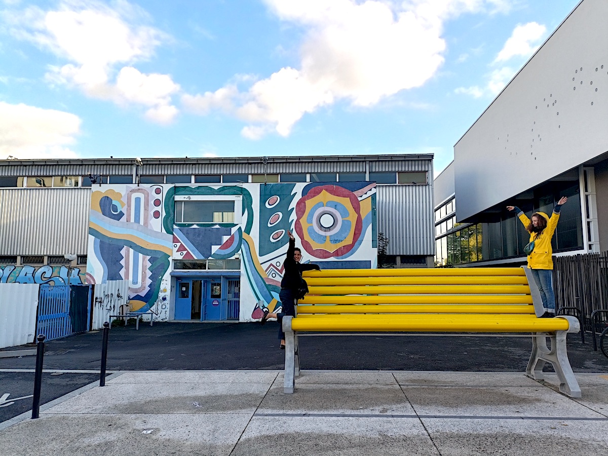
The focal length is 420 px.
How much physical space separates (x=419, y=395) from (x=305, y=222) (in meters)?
16.4

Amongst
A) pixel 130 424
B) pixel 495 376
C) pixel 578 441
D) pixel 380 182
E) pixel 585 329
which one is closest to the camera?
pixel 578 441

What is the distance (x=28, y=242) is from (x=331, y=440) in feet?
100

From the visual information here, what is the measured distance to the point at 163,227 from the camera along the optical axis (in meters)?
21.7

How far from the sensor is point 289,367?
512cm

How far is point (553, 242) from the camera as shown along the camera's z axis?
17375 millimetres

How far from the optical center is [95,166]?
28.6m

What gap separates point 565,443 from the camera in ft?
11.2

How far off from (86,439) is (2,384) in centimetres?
384

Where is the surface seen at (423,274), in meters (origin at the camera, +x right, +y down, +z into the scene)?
(1.68, 0.65, 5.91)

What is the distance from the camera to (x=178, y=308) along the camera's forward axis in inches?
864

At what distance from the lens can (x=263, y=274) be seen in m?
21.0

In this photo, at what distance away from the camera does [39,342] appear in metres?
4.67

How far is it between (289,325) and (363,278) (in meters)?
1.44

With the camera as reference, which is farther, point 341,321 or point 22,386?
point 22,386

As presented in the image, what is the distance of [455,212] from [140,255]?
20.8m

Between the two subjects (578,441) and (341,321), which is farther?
(341,321)

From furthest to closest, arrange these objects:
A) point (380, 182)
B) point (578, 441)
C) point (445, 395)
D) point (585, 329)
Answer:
point (380, 182)
point (585, 329)
point (445, 395)
point (578, 441)

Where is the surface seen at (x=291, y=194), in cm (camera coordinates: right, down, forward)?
(-63, -169, 2136)

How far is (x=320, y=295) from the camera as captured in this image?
19.6 feet

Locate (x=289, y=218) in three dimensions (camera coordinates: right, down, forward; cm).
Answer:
(-73, -47, 2123)

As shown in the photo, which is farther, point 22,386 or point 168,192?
point 168,192

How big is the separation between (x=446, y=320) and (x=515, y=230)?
18.4 m
